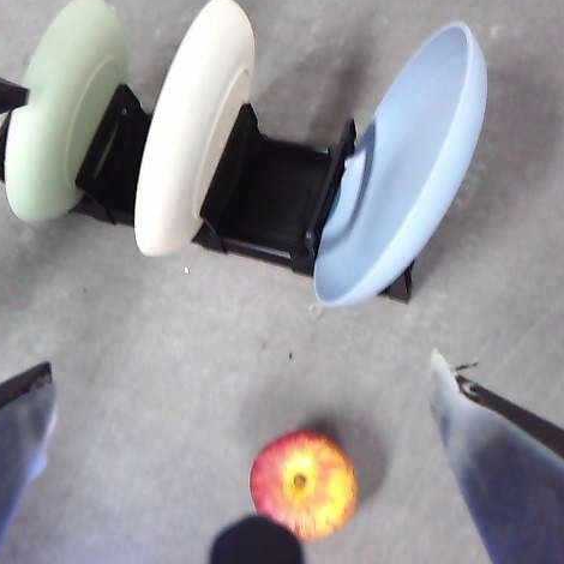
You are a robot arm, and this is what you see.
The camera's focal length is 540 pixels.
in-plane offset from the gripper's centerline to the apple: 1.5 in to the right; 7.3 in down.
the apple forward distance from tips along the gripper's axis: 6.4 in.
